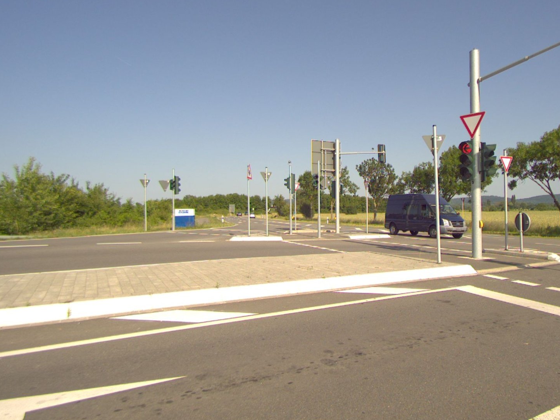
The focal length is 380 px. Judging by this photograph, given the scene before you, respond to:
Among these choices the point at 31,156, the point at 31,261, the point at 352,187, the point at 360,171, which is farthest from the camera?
the point at 352,187

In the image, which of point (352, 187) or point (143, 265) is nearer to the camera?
point (143, 265)

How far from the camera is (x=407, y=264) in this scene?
8353 mm

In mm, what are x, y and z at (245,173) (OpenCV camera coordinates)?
(-1572, -1656, 18146)

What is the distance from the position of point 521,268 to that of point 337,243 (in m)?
7.08

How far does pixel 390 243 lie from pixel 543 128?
2619 centimetres

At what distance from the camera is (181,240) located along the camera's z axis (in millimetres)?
15634

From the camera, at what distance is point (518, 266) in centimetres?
880

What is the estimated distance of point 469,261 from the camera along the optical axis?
955cm

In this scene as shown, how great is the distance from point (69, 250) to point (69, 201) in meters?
25.3

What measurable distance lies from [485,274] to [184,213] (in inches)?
996

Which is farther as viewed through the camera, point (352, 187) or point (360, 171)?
point (352, 187)

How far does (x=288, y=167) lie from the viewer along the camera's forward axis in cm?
2288

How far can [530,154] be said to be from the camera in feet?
117

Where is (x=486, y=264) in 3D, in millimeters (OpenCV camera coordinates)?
(5162, 1296, 9087)

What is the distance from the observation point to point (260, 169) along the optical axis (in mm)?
18869

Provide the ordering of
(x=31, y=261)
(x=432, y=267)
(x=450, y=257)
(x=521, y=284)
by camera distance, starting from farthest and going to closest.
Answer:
(x=450, y=257) > (x=31, y=261) > (x=432, y=267) > (x=521, y=284)

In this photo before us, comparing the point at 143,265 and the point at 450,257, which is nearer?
the point at 143,265

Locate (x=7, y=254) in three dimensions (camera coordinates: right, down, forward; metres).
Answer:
(-7.15, 1.14, 10.83)

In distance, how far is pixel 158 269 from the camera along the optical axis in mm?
7719

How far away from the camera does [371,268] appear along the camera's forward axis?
25.3 feet

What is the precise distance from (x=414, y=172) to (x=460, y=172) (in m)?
39.0

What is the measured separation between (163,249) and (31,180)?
2273cm
